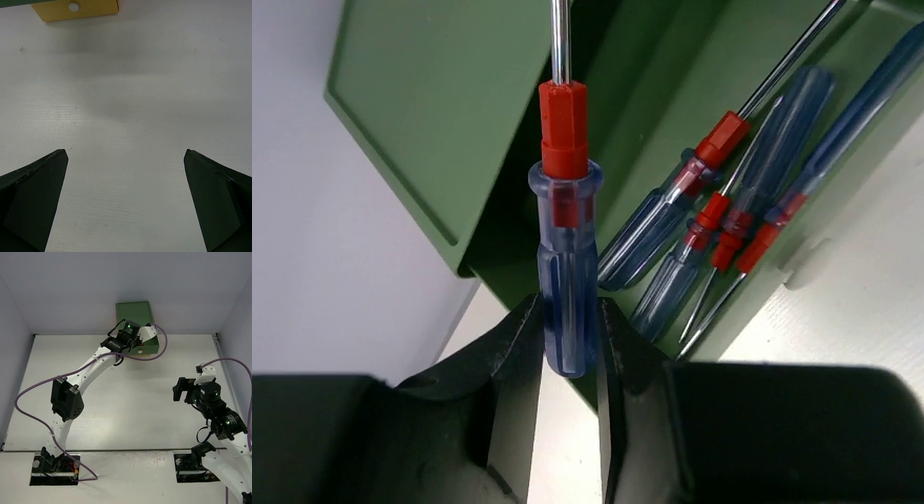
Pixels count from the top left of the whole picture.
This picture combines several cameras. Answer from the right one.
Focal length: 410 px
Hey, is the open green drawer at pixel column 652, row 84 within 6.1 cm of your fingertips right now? no
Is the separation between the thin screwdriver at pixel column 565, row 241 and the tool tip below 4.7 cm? yes
